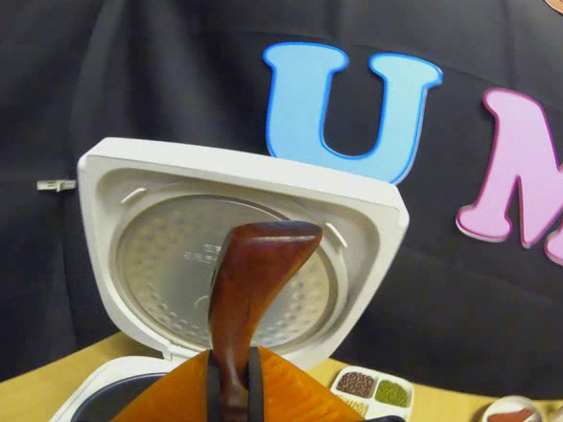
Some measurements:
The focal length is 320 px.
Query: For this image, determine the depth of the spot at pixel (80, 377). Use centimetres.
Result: 34.9 cm or so.
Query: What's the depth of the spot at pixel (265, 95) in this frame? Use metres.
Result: Approximately 0.546 m.
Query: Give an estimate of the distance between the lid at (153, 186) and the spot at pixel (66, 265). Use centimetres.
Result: Approximately 65.9 cm.
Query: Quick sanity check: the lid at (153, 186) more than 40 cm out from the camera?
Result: no
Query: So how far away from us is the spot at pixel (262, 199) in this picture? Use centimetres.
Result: 19.2 cm, roughly.
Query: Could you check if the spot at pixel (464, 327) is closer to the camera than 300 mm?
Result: no
